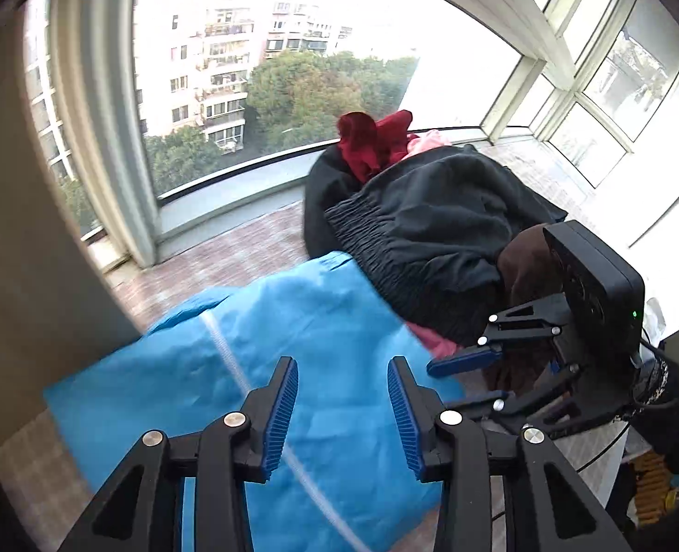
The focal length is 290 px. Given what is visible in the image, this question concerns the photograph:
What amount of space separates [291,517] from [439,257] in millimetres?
260

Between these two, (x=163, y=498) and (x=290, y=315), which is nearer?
(x=163, y=498)

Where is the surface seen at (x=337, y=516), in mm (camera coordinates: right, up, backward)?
(-3, -191, -168)

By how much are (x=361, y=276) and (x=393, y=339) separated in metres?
0.07

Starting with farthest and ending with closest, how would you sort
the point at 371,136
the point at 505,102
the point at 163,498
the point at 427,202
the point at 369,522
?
1. the point at 505,102
2. the point at 371,136
3. the point at 427,202
4. the point at 369,522
5. the point at 163,498

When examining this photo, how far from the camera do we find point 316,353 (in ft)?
0.78

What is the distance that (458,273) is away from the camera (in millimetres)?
248

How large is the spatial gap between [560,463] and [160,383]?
255 mm

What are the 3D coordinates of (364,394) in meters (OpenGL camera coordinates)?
(0.021, -0.101, -0.230)

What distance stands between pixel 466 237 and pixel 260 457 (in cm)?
25.6

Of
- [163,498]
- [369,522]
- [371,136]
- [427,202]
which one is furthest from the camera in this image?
[371,136]

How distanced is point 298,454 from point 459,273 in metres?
0.21

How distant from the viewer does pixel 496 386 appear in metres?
0.24

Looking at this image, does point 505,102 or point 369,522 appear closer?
point 369,522

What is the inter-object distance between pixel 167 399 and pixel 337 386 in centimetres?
14.5

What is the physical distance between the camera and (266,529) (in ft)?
0.51

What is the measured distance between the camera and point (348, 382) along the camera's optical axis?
9.13 inches

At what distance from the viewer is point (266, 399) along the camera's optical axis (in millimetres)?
84

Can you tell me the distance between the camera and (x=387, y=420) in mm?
222

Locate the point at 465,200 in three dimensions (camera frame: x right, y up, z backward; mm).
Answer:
(129, 79, -269)

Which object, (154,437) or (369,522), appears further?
(369,522)

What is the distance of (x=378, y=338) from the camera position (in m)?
0.26

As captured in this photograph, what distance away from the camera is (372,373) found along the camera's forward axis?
0.787ft
